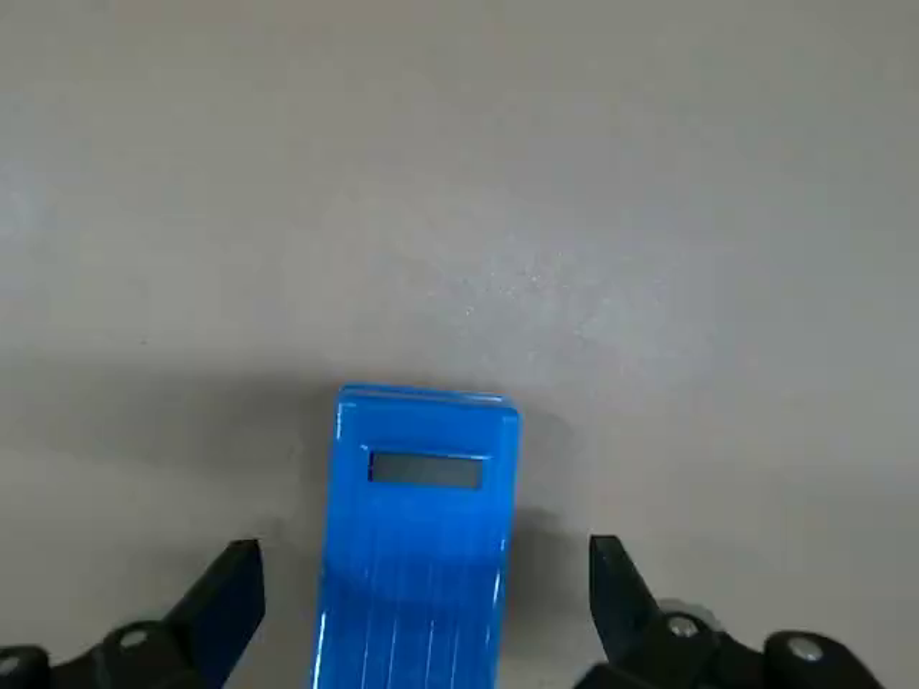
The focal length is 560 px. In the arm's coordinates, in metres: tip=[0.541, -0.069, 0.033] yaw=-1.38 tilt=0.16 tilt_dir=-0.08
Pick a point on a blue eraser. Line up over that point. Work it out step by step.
Blue eraser: pixel (418, 533)
Where the gripper would land: (430, 541)
Gap right in the picture ≈ -0.002 m
Gap up in the picture ≈ 0.004 m
Picture right, in the arm's axes = (cos(yaw), sin(yaw)) = (cos(-1.38), sin(-1.38)) = (0.190, -0.982)
Picture up, in the arm's axes = (-sin(yaw), cos(yaw)) = (0.982, 0.190)
Move = gap right · picture right + gap up · picture up = -0.002 · (0.190, -0.982) + 0.004 · (0.982, 0.190) = (0.004, 0.003) m
New position = tip + move = (0.541, -0.069) + (0.004, 0.003) = (0.545, -0.066) m
Length of the move = √(0.004² + 0.003²) = 0.005 m
Lined up before the move (within 0.02 m)? 0.005 < 0.02, so yes
